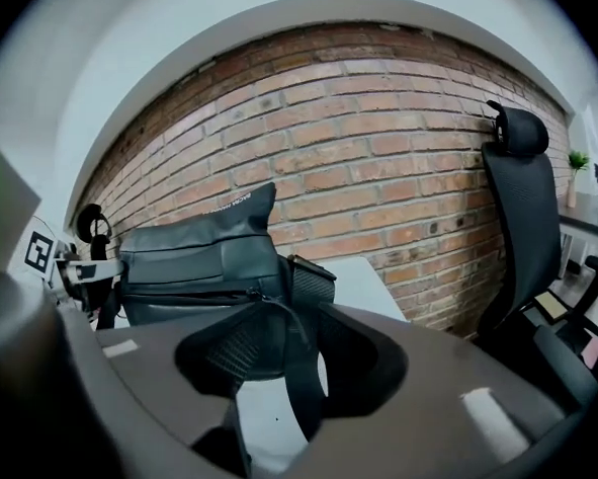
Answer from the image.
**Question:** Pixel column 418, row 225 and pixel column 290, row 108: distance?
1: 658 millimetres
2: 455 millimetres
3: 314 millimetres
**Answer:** 2: 455 millimetres

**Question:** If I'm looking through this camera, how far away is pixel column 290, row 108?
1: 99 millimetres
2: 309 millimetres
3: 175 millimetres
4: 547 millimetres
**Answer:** 2: 309 millimetres

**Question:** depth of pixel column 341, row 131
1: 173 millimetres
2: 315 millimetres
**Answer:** 2: 315 millimetres

